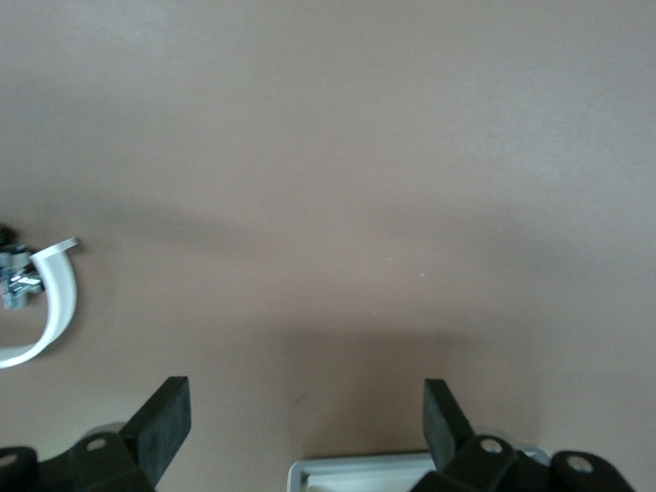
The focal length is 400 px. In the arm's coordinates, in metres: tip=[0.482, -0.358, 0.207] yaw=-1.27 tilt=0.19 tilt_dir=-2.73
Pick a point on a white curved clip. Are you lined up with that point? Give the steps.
White curved clip: pixel (51, 261)
Going straight down, the gripper lands at: (314, 253)
Error right in the picture ≈ -0.234 m
Error up in the picture ≈ 0.002 m
Picture right, in the arm's axes = (cos(yaw), sin(yaw)) = (cos(-1.27), sin(-1.27)) = (0.296, -0.955)
Picture up, in the arm's axes = (-sin(yaw), cos(yaw)) = (0.955, 0.296)
Move = error right * picture right + error up * picture up = -0.234 * (0.296, -0.955) + 0.002 * (0.955, 0.296) = (-0.067, 0.224) m
Target = tip + move = (0.482, -0.358) + (-0.067, 0.224) = (0.415, -0.134) m
Distance to move = sqrt((-0.067)^2 + 0.224^2) = 0.234 m
Lined up (within 0.02 m)? 0.234 >= 0.02, so no
